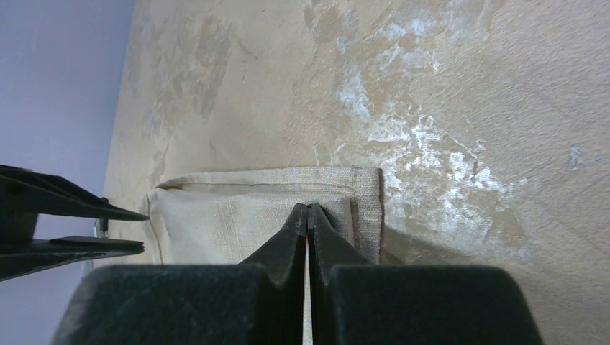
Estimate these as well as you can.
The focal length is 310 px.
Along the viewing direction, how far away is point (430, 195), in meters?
0.114 m.
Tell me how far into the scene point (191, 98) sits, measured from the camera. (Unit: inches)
11.4 in.
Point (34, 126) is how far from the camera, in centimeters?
52.5 cm.
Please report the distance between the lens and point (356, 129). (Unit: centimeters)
14.1 cm.
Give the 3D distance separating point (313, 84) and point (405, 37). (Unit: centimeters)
5.4 cm.
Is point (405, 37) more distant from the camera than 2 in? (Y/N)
Y.
